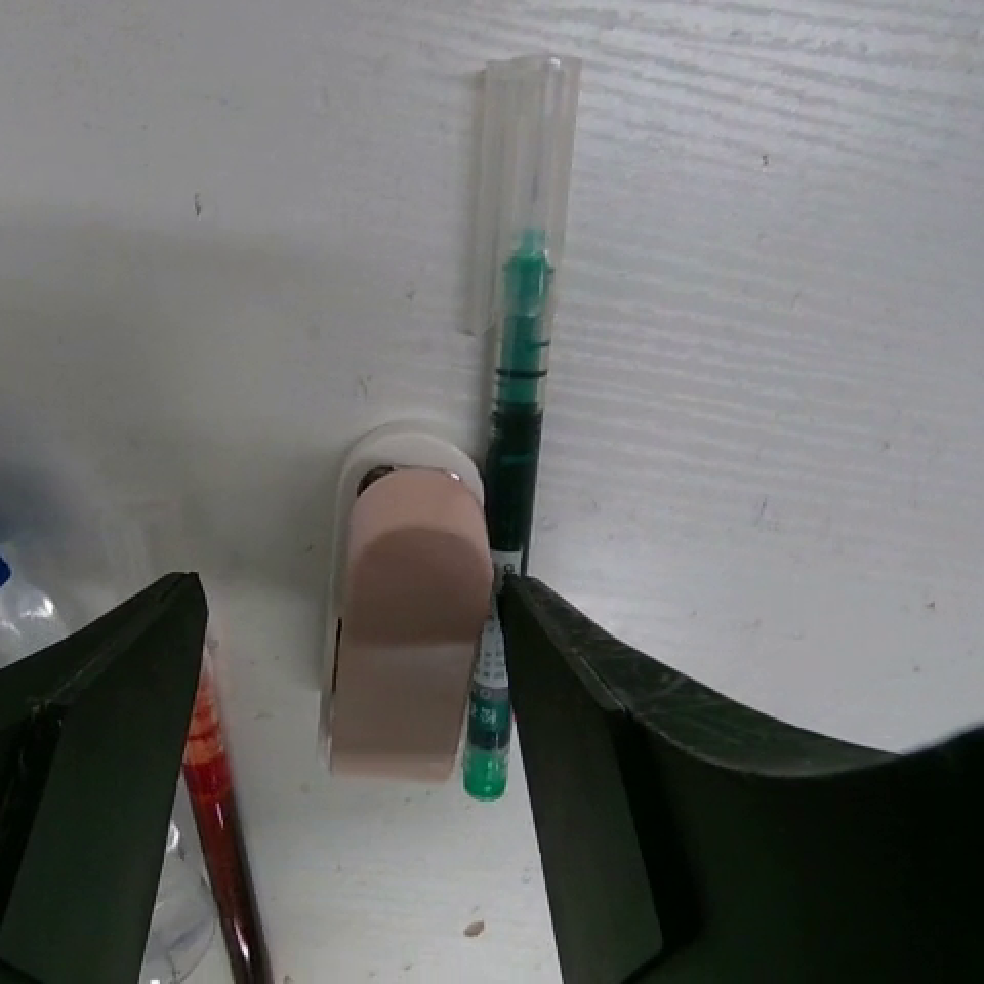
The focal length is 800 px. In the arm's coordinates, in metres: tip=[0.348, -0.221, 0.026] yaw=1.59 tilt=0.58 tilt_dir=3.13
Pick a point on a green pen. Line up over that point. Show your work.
Green pen: at (529, 121)
Where the gripper would land: (351, 590)
Gap right in the picture: about 0.031 m
Gap up in the picture: about 0.080 m
Picture right, in the arm's axes = (cos(yaw), sin(yaw)) = (cos(1.59), sin(1.59)) = (-0.019, 1.000)
Picture up, in the arm's axes = (-sin(yaw), cos(yaw)) = (-1.000, -0.019)
Move = gap right * picture right + gap up * picture up = 0.031 * (-0.019, 1.000) + 0.080 * (-1.000, -0.019) = (-0.081, 0.029) m
Target = tip + move = (0.348, -0.221) + (-0.081, 0.029) = (0.267, -0.192) m
Length of the move = sqrt((-0.081)^2 + 0.029^2) = 0.086 m
Lined up to begin with (within 0.02 m)? 0.086 >= 0.02, so no
